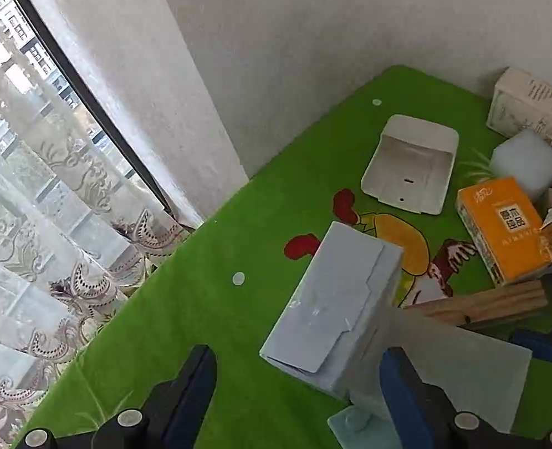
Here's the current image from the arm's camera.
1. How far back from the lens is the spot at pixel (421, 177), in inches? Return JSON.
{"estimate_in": 9.5}
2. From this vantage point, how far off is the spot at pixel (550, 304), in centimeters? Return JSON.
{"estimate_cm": 17.4}
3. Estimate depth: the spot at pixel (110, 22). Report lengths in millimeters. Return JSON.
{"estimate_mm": 238}
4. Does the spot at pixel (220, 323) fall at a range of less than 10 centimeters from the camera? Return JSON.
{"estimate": false}
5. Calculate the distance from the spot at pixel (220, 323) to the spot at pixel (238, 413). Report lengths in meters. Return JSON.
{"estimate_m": 0.062}
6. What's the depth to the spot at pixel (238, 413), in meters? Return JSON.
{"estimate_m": 0.190}
